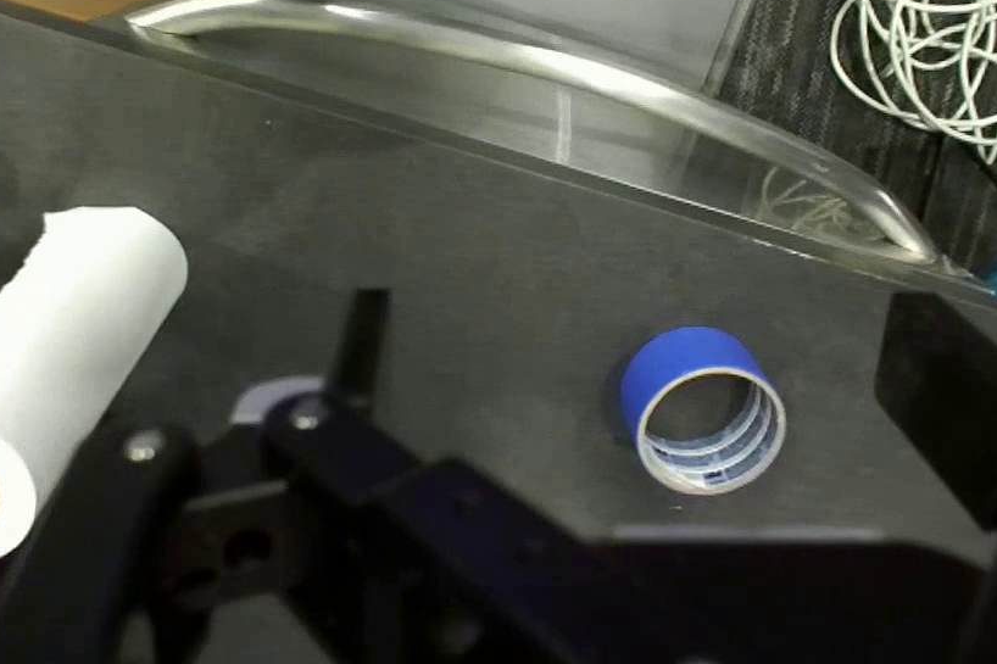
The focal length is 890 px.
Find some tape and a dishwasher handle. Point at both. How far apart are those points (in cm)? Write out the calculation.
Tape: at (709, 464), depth ≈ 54.7 cm
Dishwasher handle: at (233, 10), depth ≈ 54.4 cm
Gap across the image ≈ 40.2 cm
Depth gap = 54.7 − 54.4 = 0.3 cm
Distance = √(gap across the image² + depth gap²) = √(40.2² + 0.3²) = 40.2 cm
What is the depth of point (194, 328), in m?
0.52
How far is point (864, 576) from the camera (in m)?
0.09
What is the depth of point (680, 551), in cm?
9.5
